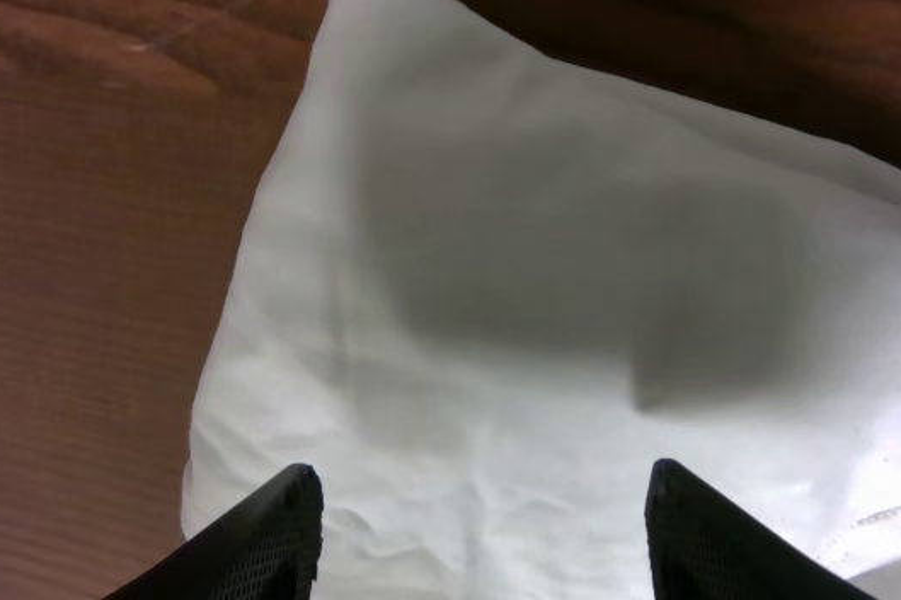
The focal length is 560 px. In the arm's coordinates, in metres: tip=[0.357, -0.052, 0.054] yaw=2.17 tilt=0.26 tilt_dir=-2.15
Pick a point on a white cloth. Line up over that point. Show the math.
White cloth: at (581, 278)
Spot straight below the gripper: (487, 382)
Offset right in the picture ≈ 0.023 m
Offset up in the picture ≈ 0.028 m
Picture right, in the arm's axes = (cos(yaw), sin(yaw)) = (cos(2.17), sin(2.17)) = (-0.564, 0.826)
Picture up, in the arm's axes = (-sin(yaw), cos(yaw)) = (-0.826, -0.564)
Move = offset right * picture right + offset up * picture up = 0.023 * (-0.564, 0.826) + 0.028 * (-0.826, -0.564) = (-0.036, 0.003) m
New position = tip + move = (0.357, -0.052) + (-0.036, 0.003) = (0.321, -0.049) m
Distance to move = sqrt((-0.036)^2 + 0.003^2) = 0.036 m
Lined up before moving (within 0.02 m)? 0.036 >= 0.02, so no
